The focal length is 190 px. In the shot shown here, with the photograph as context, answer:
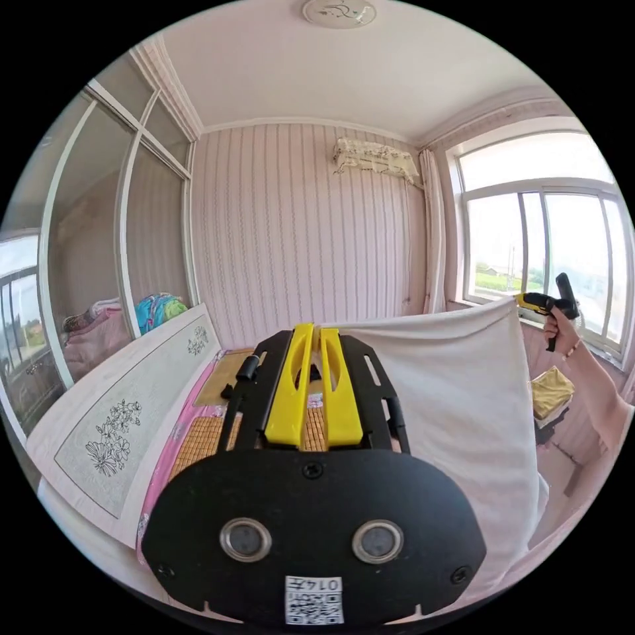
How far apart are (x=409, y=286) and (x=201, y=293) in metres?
2.416

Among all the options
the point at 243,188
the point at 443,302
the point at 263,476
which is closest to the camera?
the point at 263,476

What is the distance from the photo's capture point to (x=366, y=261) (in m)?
1.960

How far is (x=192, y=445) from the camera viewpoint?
0.812 metres

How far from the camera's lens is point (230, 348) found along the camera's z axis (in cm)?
198.1

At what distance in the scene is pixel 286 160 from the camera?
1431 millimetres

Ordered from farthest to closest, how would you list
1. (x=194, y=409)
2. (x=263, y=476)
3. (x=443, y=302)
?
(x=443, y=302) > (x=194, y=409) > (x=263, y=476)

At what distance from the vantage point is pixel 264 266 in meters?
1.765

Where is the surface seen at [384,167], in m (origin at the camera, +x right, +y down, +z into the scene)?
(0.715, -1.734, 1.570)

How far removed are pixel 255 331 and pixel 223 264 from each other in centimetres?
78.9

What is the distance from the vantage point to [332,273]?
193.5cm

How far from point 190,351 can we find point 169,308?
418 mm

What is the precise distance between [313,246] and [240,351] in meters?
1.362

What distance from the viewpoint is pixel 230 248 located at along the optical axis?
63.97 inches

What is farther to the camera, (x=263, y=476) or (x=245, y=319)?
(x=245, y=319)

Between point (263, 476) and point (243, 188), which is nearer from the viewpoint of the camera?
point (263, 476)

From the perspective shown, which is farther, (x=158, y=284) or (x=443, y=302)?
(x=443, y=302)

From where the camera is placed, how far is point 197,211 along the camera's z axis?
1.404 meters

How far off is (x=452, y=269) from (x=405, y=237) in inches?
27.52

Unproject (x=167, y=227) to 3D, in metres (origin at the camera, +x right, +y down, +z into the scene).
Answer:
(-1.510, -0.944, 1.321)

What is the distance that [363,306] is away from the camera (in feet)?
7.047

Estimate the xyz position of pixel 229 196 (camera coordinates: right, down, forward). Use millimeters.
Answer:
(-884, -1234, 1443)

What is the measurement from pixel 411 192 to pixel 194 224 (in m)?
2.445
